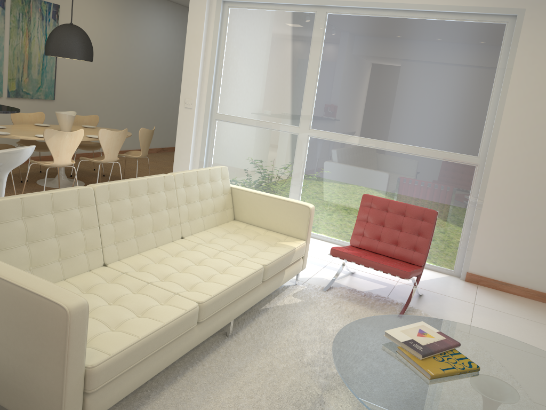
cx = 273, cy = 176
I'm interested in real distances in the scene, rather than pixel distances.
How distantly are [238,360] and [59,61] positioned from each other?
6571mm

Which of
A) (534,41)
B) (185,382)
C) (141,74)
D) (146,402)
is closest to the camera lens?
(146,402)

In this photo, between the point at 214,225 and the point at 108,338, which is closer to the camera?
the point at 108,338

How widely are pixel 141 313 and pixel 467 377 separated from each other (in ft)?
5.47

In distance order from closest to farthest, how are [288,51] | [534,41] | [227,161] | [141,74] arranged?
[534,41]
[288,51]
[227,161]
[141,74]

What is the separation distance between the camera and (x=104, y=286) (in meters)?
2.65

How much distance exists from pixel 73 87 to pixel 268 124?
4174 millimetres

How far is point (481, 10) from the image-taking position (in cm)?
456

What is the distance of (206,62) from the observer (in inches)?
236

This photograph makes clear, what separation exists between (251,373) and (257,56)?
3962mm

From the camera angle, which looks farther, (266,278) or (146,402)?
(266,278)

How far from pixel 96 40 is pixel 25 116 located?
2.25 m

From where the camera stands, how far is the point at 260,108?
580 centimetres

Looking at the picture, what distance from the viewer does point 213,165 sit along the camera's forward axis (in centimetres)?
618

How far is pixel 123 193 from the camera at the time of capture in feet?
10.2

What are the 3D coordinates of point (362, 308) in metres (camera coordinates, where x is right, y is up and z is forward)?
(0.73, -1.07, 3.85)

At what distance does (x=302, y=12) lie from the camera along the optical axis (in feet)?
17.8

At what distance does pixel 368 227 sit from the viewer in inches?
172

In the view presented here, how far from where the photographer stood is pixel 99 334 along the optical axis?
2.18m

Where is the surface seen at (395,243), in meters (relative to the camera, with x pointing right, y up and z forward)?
(1.10, -0.60, 4.24)

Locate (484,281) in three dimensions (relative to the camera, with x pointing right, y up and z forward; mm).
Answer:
(2143, -1053, 4785)

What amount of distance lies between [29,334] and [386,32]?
14.4ft

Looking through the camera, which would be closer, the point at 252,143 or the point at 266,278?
the point at 266,278
